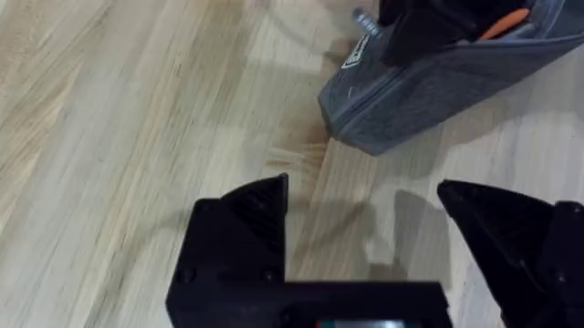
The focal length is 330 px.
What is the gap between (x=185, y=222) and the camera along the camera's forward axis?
0.27 meters

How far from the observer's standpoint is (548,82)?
0.985 ft

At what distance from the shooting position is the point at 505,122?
292 millimetres

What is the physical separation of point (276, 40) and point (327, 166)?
125mm

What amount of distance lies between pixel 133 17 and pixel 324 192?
236 mm

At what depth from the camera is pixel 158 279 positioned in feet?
0.86

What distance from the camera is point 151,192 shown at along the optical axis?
275 millimetres

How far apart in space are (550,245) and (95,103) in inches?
12.88

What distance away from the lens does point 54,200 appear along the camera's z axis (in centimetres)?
27.3

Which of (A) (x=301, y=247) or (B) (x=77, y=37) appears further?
(B) (x=77, y=37)

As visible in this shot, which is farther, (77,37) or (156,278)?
(77,37)

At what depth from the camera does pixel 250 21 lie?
1.004ft

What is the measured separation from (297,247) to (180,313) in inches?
6.53

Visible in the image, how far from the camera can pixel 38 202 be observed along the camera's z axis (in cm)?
27.3

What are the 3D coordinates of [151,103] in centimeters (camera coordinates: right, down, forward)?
(-12.0, -5.6, 29.0)

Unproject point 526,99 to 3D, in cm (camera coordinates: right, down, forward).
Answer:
(21.1, -6.1, 29.6)

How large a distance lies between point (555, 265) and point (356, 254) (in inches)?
5.99

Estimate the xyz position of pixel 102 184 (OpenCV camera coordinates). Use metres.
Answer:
(-0.155, 0.014, 0.276)

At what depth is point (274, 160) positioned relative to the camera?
11.09 inches

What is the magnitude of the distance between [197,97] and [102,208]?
0.395 feet

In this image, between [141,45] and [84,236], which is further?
[141,45]
